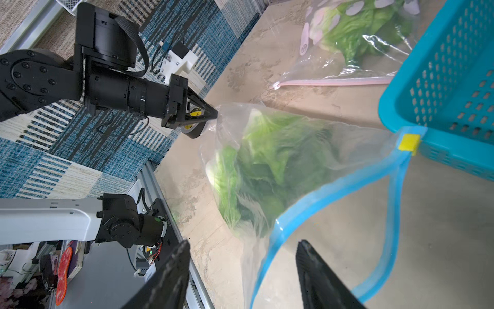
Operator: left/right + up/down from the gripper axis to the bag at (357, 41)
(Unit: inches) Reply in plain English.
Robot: To aim the arm at the bag at (357, 41), jog it 6.9 inches to the right and 4.4 inches up.
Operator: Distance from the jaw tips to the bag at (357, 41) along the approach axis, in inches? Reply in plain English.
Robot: In the gripper's forward direction, the gap from the tips to the bag at (357, 41) measures 10.1 inches.
